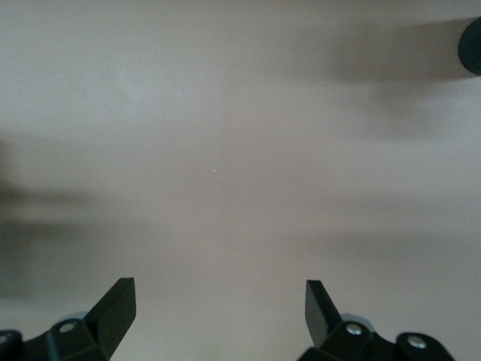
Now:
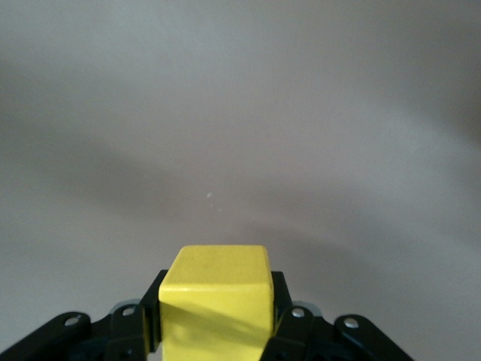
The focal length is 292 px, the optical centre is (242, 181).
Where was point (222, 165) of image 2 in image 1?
[216, 151]
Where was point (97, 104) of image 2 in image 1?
[140, 145]
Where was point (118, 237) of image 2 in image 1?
[174, 215]
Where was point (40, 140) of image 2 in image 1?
[116, 176]
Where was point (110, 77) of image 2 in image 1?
[142, 128]
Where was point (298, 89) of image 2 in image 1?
[239, 95]
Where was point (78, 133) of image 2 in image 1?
[135, 164]
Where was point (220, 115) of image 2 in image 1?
[204, 125]
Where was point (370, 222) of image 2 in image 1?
[309, 151]
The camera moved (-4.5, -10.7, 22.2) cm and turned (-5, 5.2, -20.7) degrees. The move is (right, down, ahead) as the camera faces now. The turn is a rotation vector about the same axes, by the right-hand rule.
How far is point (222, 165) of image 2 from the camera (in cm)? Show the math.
Same point in image 1: (216, 151)
Lens distortion: small
Corrected for the turn = (216, 151) rotated by (5, -5.2, 20.7) degrees = (206, 113)
Shift in y = 113 - 165 = -52 px
Pixels from centre = 113 - 181 = -68 px
Depth = (focal length × move down - pixels from centre × move ahead) / shift = (292 × (-10.7) - (-68) × 22.2) / (-52) = (-3124.4 - (-1509.6)) / (-52) = -1614.8 / (-52) = 31.1 cm
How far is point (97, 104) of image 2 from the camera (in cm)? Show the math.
Same point in image 1: (140, 145)
Lens distortion: small
Corrected for the turn = (140, 145) rotated by (5, -5.2, 20.7) degrees = (133, 77)
Shift in x = 133 - 97 = 36 px
Pixels from centre = 133 - 242 = -109 px
Depth = (focal length × move right - pixels from centre × move ahead) / shift = (292 × (-4.5) - (-109) × 22.2) / 36 = (-1314 - (-2419.8)) / 36 = 1105.8 / 36 = 30.7 cm
